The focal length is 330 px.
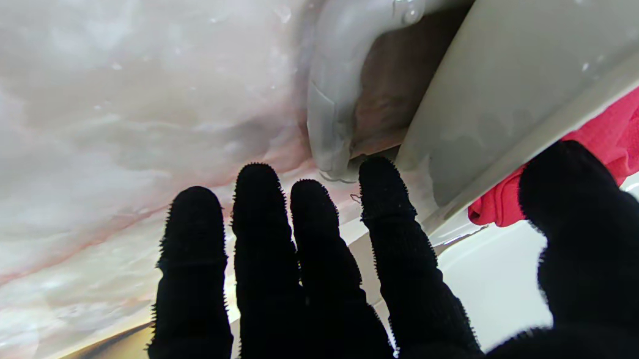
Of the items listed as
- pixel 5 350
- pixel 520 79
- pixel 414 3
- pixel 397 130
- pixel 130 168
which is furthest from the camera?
pixel 5 350

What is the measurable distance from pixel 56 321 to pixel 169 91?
0.248 metres

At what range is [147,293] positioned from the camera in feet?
0.960

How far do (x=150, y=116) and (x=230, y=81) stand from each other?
2.9cm

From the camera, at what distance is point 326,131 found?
0.148m

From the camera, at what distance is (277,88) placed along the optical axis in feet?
0.427

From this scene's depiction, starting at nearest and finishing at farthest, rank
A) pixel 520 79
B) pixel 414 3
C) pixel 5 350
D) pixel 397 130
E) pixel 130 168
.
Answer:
pixel 520 79, pixel 414 3, pixel 130 168, pixel 397 130, pixel 5 350

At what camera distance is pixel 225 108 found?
0.129 m

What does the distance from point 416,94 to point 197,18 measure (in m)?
0.111

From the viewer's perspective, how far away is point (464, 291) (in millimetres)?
319

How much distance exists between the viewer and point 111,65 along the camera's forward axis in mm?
96

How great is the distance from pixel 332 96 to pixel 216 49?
0.045 metres

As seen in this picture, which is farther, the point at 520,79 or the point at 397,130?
the point at 397,130

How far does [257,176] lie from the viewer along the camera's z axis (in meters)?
0.115

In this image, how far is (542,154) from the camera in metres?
0.078

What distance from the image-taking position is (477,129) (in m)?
0.099

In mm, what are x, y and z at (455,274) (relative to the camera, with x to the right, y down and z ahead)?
(138, 96, 325)

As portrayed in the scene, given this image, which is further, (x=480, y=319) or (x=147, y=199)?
(x=480, y=319)

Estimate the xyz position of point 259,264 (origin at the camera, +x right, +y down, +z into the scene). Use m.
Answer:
(-0.017, 0.025, 0.098)

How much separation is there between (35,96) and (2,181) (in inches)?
1.69

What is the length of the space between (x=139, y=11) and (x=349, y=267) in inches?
3.63

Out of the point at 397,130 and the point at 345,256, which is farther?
the point at 397,130

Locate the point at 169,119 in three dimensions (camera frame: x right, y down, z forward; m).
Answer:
(-0.053, -0.021, 0.123)
